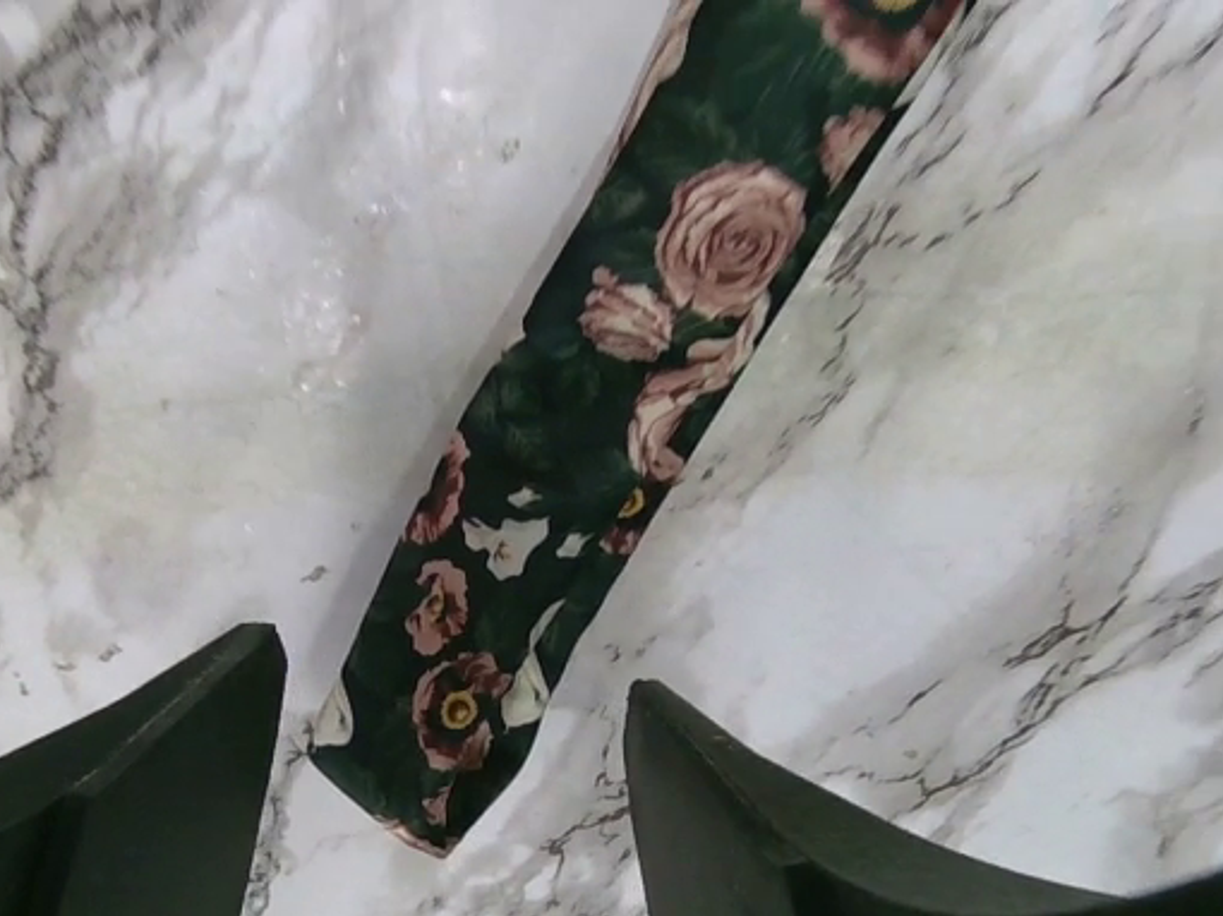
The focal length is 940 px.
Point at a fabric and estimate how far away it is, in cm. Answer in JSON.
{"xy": [756, 125], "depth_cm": 13.9}
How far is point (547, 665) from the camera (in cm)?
17.9
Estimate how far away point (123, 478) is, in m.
0.190
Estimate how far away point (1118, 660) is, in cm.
19.0
